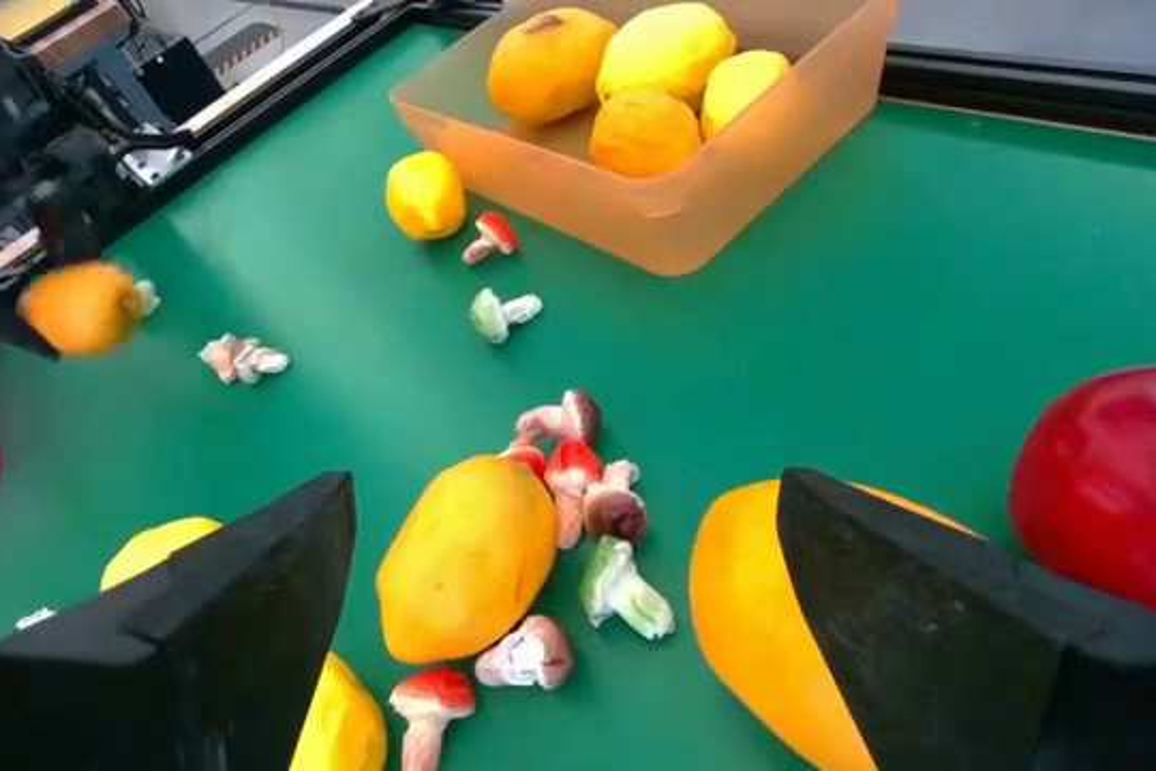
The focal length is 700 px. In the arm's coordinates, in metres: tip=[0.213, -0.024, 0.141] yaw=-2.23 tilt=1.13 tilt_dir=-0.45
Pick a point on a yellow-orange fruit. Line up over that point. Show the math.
Yellow-orange fruit: pixel (463, 562)
Spot straight below the gripper: (736, 747)
Offset right in the picture ~ -0.070 m
Offset up in the picture ~ 0.052 m
Picture right, in the arm's axes = (cos(yaw), sin(yaw)) = (cos(-2.23), sin(-2.23)) = (-0.612, -0.790)
Picture up, in the arm's axes = (-sin(yaw), cos(yaw)) = (0.790, -0.612)
Move = offset right * picture right + offset up * picture up = -0.070 * (-0.612, -0.790) + 0.052 * (0.790, -0.612) = (0.084, 0.023) m
New position = tip + move = (0.213, -0.024) + (0.084, 0.023) = (0.297, -0.001) m
Distance to move = sqrt(0.084**2 + 0.023**2) = 0.087 m
Lined up before moving (within 0.02 m)? 0.087 >= 0.02, so no
